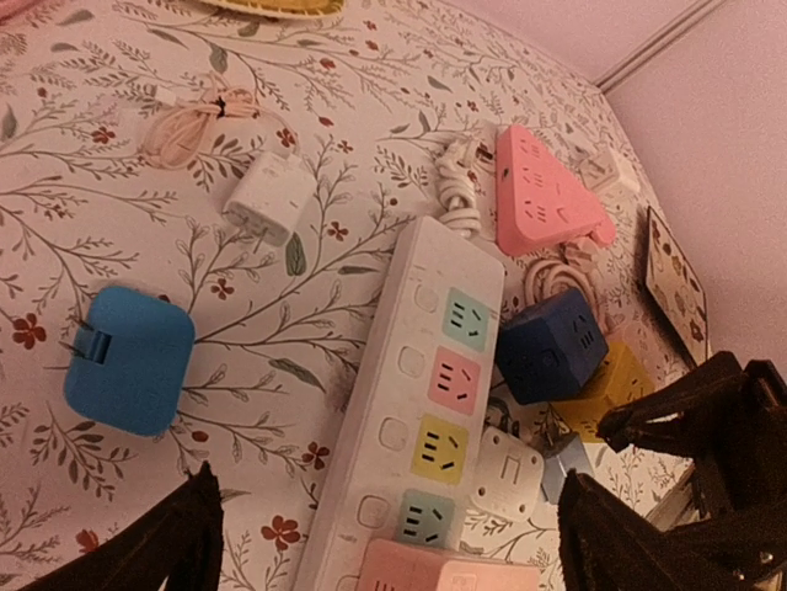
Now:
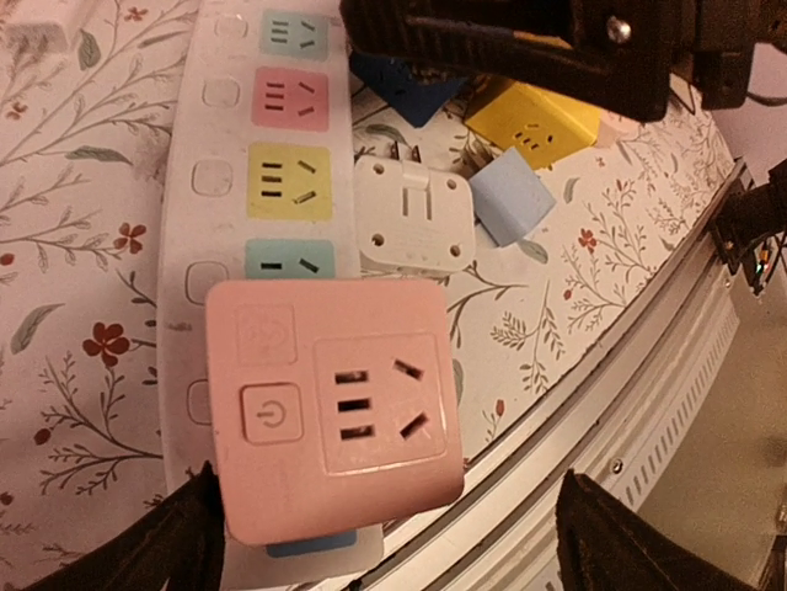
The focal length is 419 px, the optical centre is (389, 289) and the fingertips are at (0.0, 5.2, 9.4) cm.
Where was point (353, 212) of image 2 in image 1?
[472, 478]
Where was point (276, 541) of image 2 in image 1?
out of view
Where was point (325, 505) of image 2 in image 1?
out of view
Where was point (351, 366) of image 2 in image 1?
out of view
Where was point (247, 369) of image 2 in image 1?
out of view
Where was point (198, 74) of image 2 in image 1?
[398, 338]
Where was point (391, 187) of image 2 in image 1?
[499, 455]
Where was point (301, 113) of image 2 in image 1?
[459, 397]
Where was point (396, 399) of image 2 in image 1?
out of view
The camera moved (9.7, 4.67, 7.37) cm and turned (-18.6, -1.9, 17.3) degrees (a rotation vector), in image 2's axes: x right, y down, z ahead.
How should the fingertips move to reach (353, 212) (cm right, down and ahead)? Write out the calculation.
Same point in image 1: (472, 478)
Lens distortion: too large to triangulate
Estimated depth ≈ 16.7 cm
Right of the camera = (x − centre x) × depth ÷ focal length = (353 − 389) × 16.7 ÷ 419 = -1.4 cm
Down from the camera = (y − centre y) × depth ÷ focal length = (212 − 289) × 16.7 ÷ 419 = -3.1 cm
From the fingertips = (right, down, depth) − fingertips = (-1.4, -3.1, 16.7) − (0.0, 5.2, 9.4) = (-1.4, -8.3, 7.3) cm
Between the fingers? no
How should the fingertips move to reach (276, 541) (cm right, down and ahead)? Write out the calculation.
Same point in image 1: out of view, so can't triangulate
Estimated depth ≈ 7.7 cm
Right of the camera ≈ -2.5 cm
Down from the camera ≈ 5.4 cm
From the fingertips = (right, down, depth) − fingertips = (-2.5, 5.4, 7.7) − (0.0, 5.2, 9.4) = (-2.5, 0.2, -1.7) cm
Between the fingers? maybe
